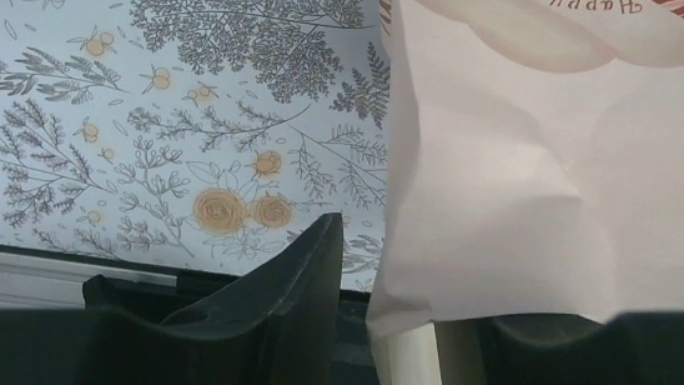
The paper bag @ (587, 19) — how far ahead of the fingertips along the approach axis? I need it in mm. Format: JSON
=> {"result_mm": 54}
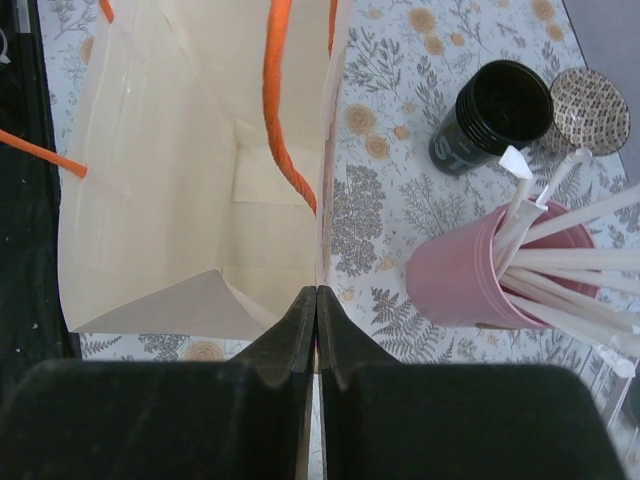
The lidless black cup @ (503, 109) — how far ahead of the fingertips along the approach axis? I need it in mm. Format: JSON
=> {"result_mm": 309}
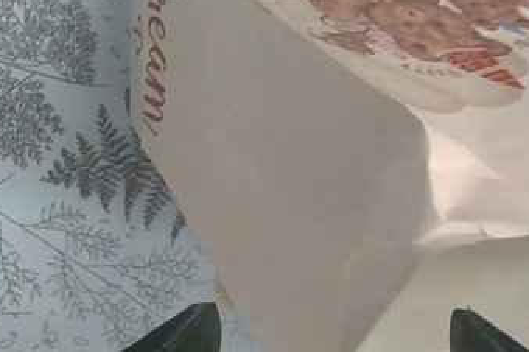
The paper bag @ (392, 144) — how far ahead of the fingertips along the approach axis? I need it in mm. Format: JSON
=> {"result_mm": 36}
